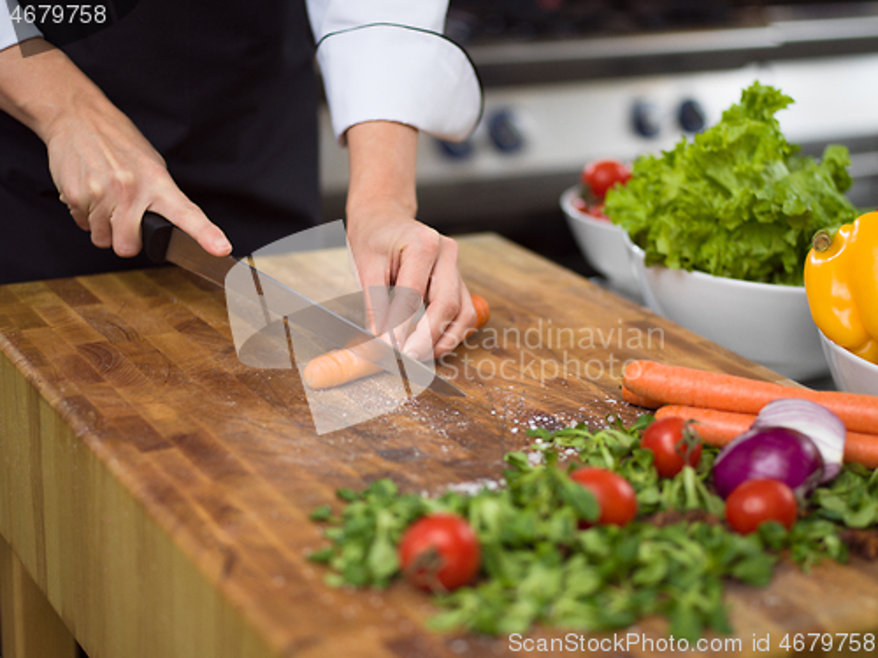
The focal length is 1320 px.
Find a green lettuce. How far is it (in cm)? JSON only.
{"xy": [734, 197], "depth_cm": 105.6}
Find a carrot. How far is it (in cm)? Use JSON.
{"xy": [359, 365], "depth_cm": 100.3}
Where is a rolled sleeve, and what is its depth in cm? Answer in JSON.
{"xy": [399, 79], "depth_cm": 116.9}
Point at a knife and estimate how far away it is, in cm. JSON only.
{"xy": [285, 300], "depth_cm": 107.0}
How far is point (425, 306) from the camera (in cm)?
107.7
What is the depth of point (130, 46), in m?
1.18
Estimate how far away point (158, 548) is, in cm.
83.6
